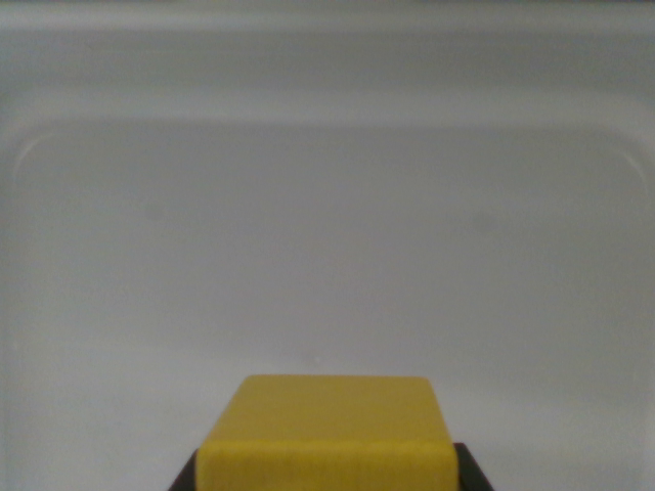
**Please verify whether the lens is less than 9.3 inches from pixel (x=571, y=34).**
No.

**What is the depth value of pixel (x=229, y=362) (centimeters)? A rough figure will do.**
Somewhere near 48 centimeters.

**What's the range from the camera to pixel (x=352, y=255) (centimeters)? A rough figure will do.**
Depth: 47 centimeters.

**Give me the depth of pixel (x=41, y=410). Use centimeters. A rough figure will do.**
Maybe 50 centimeters.

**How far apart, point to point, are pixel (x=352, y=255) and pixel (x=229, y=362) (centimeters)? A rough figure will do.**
Close to 13 centimeters.

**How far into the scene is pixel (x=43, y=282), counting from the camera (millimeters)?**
I'd say 492 millimeters.

